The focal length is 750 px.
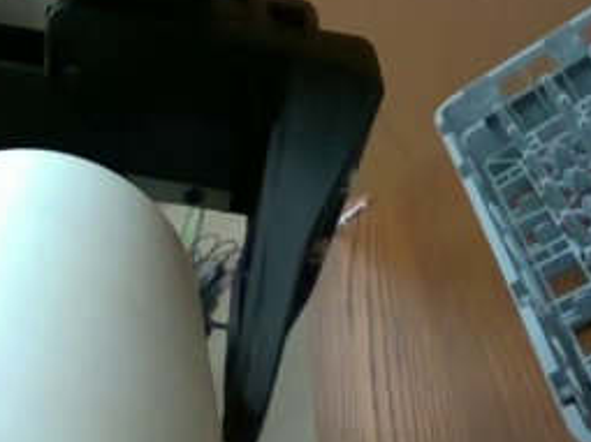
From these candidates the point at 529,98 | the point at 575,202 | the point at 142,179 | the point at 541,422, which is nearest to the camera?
the point at 142,179

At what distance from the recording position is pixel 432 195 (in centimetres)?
92.0

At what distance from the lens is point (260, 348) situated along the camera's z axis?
123 mm

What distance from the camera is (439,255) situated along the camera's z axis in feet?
2.706

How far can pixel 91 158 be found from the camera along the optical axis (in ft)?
0.563

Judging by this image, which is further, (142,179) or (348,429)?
(348,429)

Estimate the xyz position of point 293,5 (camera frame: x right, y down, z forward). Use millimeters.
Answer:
(-1, -47, 163)

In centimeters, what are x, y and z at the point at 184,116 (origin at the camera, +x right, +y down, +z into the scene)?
(-2.5, -2.3, 16.7)

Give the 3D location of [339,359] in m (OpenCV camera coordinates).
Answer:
(0.044, 0.146, 0.801)

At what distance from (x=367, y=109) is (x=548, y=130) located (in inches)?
27.66

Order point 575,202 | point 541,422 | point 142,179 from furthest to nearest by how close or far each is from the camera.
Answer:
point 575,202 → point 541,422 → point 142,179

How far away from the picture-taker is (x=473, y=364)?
2.243ft

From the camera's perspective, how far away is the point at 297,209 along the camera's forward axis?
13.5 centimetres

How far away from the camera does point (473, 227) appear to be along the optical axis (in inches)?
32.49

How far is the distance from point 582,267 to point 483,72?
33.4 centimetres

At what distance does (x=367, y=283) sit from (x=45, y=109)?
2.377 ft

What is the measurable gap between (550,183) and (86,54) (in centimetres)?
65.8

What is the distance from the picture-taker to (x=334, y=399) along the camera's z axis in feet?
2.495

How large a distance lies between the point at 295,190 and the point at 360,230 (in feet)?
2.712

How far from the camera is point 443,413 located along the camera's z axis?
66.3 cm

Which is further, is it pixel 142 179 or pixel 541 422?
pixel 541 422

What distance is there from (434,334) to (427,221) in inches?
7.07

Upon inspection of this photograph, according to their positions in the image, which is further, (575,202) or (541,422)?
(575,202)
